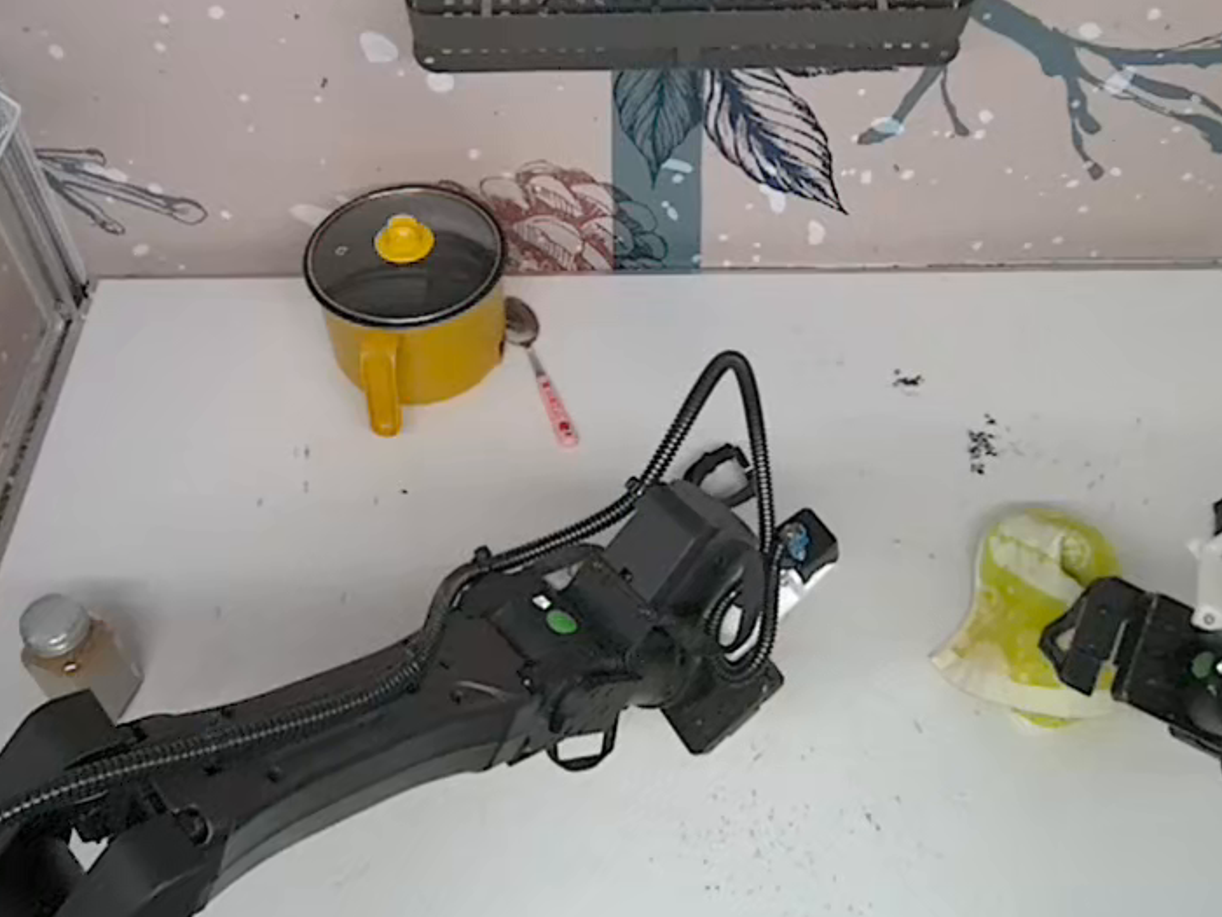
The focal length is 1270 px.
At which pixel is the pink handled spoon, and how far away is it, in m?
(521, 322), 1.187 m
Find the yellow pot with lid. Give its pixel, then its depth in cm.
(404, 276), 108.7 cm
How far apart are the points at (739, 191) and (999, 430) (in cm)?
32.5
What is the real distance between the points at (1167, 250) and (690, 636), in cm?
80.0
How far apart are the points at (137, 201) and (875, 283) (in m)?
0.716
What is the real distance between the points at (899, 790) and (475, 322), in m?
0.486
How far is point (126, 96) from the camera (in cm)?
113.0
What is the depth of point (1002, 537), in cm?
97.1
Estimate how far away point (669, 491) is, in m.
0.653
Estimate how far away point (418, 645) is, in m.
0.567
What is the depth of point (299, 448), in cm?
110.7
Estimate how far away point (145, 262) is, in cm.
125.9
